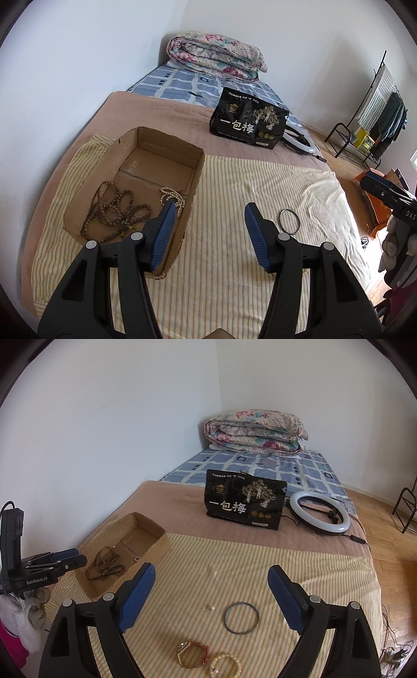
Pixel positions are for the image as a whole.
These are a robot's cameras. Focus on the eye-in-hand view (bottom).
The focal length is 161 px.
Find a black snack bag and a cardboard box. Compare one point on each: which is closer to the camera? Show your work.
Black snack bag: at (245, 501), depth ~ 44.6 cm
Cardboard box: at (159, 545), depth ~ 36.9 cm
Depths: 36.9 < 44.6
Closer to the camera: cardboard box
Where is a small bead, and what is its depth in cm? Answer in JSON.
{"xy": [211, 607], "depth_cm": 28.9}
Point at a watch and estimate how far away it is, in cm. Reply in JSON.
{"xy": [193, 653], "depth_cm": 21.9}
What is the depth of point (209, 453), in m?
1.094
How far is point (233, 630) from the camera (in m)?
0.251
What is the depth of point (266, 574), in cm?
33.6
